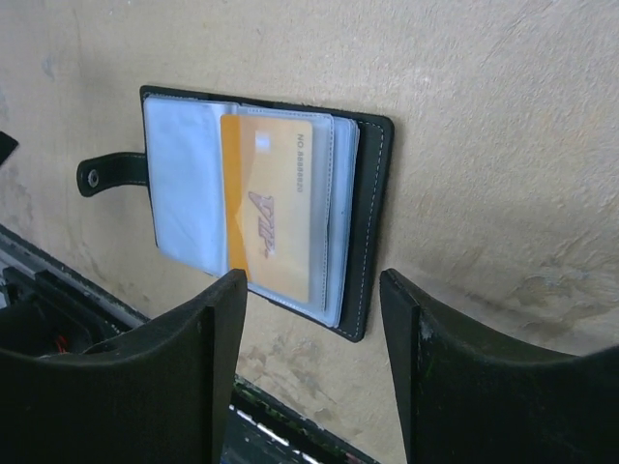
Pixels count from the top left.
Q1. what sideways move puts the gripper in line with the strap at [126, 168]? [cm]
A1. 11.9 cm to the left

Q2. Figure out the distance from the fingertips to the wallet at [267, 188]. [cm]
A2. approximately 5.2 cm

Q3. The card holder at [349, 292]: how far in front of the fingers, along the direction the hand points? [cm]
A3. approximately 0.8 cm

Q4. Work out how far left or right the card holder at [349, 292] is from the claw. [cm]
A4. 1.7 cm to the right

